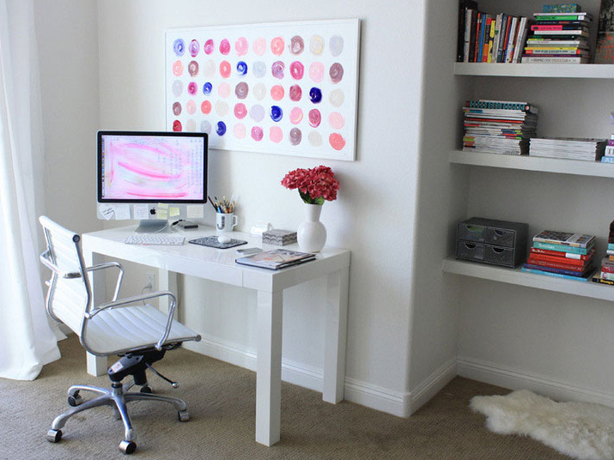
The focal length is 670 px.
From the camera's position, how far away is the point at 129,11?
12.2 feet

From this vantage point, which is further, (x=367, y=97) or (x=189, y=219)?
(x=189, y=219)

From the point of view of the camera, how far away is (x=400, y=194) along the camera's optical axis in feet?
9.53

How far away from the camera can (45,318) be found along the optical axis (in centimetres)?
359

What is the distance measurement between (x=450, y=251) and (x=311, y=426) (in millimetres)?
1058

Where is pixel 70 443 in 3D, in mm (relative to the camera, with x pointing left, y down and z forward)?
(957, 865, 2719)

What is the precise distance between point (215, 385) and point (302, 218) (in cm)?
92

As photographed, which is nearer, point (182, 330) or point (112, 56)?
point (182, 330)

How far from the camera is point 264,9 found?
3.17 m

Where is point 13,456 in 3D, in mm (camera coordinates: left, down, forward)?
(1145, 882, 2611)

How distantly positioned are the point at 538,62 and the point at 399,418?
5.43 feet

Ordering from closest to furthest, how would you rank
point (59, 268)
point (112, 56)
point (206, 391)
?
point (59, 268) → point (206, 391) → point (112, 56)

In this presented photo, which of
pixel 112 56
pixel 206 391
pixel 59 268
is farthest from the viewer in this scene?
pixel 112 56

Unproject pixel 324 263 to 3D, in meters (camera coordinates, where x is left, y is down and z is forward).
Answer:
(-0.07, 0.14, 2.91)

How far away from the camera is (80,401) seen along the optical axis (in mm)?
3033

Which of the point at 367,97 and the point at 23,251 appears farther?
the point at 23,251

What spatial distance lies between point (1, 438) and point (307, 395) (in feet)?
4.40

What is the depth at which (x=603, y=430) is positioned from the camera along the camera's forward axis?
285cm

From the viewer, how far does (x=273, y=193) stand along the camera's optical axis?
3306 millimetres

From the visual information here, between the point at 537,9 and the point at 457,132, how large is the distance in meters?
0.64

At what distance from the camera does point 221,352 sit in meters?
3.61

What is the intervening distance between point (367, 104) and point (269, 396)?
1.31 metres

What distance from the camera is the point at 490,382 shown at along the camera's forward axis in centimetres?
341
